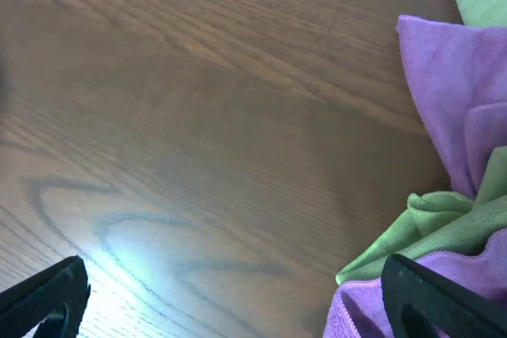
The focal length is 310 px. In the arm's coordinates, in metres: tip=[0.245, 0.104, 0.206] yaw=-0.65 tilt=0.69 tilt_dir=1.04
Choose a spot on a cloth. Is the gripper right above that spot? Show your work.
Cloth: at (494, 273)
Going straight down, the gripper lands at: (251, 257)
Error right in the picture ~ 0.179 m
Error up in the picture ~ -0.008 m
Picture right, in the arm's axes = (cos(yaw), sin(yaw)) = (cos(-0.65), sin(-0.65)) = (0.796, -0.605)
Picture up, in the arm's axes = (-sin(yaw), cos(yaw)) = (0.605, 0.796)
Move = error right * picture right + error up * picture up = 0.179 * (0.796, -0.605) + (-0.008) * (0.605, 0.796) = (0.138, -0.115) m
Target = tip + move = (0.245, 0.104) + (0.138, -0.115) = (0.383, -0.011) m
Distance to move = sqrt(0.138**2 + (-0.115)**2) = 0.180 m
Lined up (within 0.02 m)? 0.180 >= 0.02, so no
